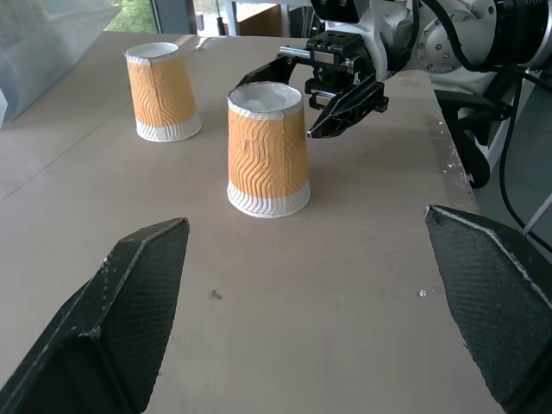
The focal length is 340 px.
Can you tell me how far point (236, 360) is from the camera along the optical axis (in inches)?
8.11

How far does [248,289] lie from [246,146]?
10.8 centimetres

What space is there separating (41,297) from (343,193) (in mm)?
255

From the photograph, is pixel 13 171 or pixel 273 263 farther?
pixel 13 171

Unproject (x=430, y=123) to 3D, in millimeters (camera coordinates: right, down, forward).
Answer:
(194, -106, 424)

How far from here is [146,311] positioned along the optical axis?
70 mm

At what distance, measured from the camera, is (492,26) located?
29.2 centimetres

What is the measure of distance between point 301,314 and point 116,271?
7.04 inches

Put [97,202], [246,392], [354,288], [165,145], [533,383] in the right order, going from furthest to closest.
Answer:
[165,145] > [97,202] > [354,288] > [246,392] > [533,383]

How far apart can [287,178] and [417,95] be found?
1.035ft

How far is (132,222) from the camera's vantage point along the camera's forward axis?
290mm

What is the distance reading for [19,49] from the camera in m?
0.42

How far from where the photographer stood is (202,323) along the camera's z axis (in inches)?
8.84

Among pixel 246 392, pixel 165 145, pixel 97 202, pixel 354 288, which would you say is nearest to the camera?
pixel 246 392

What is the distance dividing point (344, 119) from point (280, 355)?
0.18 meters

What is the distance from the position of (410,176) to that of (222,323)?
23.1 centimetres

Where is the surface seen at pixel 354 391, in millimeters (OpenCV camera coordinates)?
(44, 104, 191)

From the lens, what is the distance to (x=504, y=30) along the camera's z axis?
11.47 inches

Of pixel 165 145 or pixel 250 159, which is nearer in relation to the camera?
pixel 250 159

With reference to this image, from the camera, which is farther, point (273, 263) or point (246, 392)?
point (273, 263)

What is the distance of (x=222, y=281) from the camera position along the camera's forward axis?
24.9 centimetres

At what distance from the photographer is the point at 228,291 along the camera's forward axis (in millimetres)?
243

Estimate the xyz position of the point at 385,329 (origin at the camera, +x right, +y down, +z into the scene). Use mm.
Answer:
(70, 79, 218)
